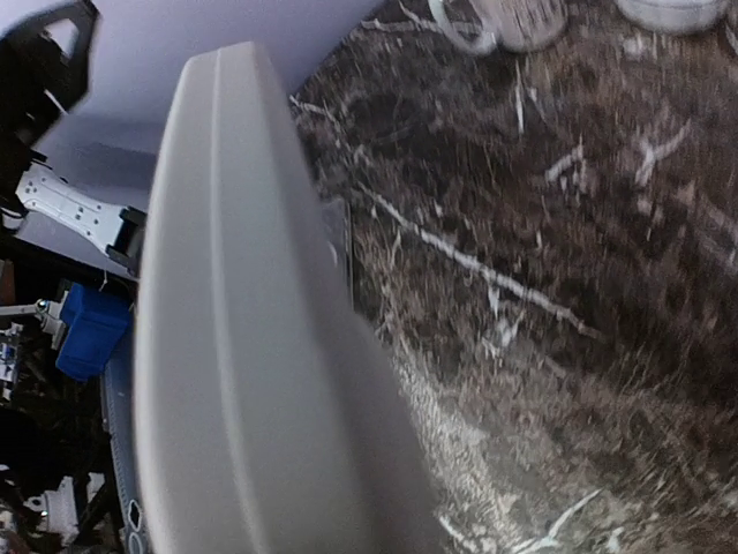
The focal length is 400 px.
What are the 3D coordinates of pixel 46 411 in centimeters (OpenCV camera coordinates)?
(-258.5, 110.6, 244.6)

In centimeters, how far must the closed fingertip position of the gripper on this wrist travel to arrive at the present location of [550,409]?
18.5

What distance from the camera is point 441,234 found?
32.2cm

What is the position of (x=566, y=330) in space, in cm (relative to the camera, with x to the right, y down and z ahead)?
(13.8, 3.5, 23.6)

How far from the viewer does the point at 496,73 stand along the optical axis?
33.4 centimetres

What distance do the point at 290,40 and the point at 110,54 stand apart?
0.905ft

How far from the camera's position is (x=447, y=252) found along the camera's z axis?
1.026ft

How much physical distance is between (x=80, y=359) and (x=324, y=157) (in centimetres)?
67.5

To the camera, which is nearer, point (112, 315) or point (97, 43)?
point (97, 43)

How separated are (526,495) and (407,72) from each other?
0.43 meters

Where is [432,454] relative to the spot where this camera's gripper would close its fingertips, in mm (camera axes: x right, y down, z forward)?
(54, 77, 173)

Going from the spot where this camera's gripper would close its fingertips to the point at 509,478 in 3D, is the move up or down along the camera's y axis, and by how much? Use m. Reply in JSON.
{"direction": "down", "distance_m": 0.081}

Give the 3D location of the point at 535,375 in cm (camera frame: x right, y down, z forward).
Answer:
(11.8, 6.5, 24.0)

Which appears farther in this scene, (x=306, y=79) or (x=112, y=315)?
(x=112, y=315)

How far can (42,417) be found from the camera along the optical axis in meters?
2.37

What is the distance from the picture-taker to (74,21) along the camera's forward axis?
121 mm

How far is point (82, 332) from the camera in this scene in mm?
644

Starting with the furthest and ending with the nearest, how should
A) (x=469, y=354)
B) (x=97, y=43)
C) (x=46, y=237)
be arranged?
1. (x=46, y=237)
2. (x=97, y=43)
3. (x=469, y=354)

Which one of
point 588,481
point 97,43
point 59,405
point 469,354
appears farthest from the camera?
point 59,405

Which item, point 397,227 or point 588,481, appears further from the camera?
point 397,227

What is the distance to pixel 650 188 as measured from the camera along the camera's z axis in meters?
0.22

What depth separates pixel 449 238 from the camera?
0.32m

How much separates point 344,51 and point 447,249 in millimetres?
382

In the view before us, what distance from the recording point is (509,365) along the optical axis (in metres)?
0.26

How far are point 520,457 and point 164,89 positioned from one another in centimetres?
62.7

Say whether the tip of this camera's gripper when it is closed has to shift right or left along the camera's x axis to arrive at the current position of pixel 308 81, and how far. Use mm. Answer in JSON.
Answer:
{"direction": "left", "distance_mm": 76}

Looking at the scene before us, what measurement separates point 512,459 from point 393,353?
127 millimetres
